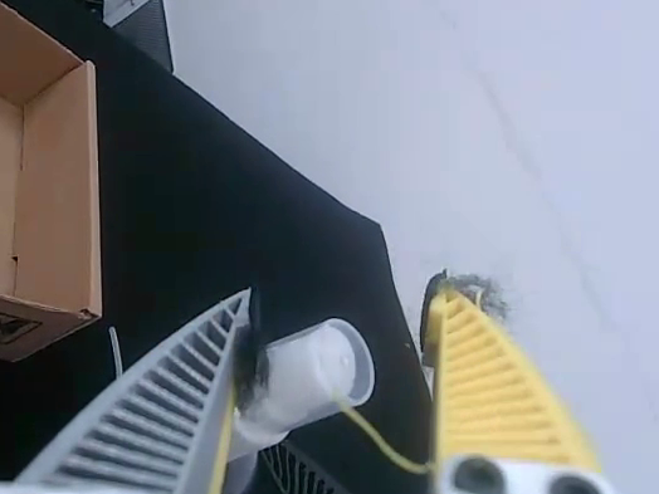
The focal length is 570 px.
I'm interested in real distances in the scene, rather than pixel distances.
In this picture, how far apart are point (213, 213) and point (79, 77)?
173 millimetres

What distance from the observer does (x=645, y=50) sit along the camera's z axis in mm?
672

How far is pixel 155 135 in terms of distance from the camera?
46.5 cm

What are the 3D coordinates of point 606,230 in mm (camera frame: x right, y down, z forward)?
(328, -20, 680)

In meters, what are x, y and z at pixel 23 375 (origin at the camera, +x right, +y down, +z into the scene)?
(-0.140, 0.059, 0.265)

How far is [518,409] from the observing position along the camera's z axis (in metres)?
0.093

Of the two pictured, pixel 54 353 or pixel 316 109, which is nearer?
pixel 54 353

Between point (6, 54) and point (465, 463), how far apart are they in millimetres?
333

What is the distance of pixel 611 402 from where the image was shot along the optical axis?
66.0 centimetres

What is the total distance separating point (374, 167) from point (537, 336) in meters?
0.349

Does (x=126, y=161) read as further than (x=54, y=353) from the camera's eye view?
Yes

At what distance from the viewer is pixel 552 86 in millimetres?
730

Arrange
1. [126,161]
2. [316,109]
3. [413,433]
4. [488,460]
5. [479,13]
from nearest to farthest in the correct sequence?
[488,460] < [126,161] < [413,433] < [479,13] < [316,109]

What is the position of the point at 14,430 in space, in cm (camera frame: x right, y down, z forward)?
(-13.6, 7.9, 25.1)

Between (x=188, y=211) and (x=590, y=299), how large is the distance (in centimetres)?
48.9

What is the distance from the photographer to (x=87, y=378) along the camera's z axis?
294 millimetres

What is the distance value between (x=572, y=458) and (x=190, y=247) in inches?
14.81

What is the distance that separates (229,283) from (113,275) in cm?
11.9

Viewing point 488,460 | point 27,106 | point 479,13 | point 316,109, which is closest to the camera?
point 488,460

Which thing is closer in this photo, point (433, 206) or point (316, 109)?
point (433, 206)

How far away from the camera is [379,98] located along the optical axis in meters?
0.902

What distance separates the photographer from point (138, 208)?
401 millimetres

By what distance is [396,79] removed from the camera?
34.69 inches
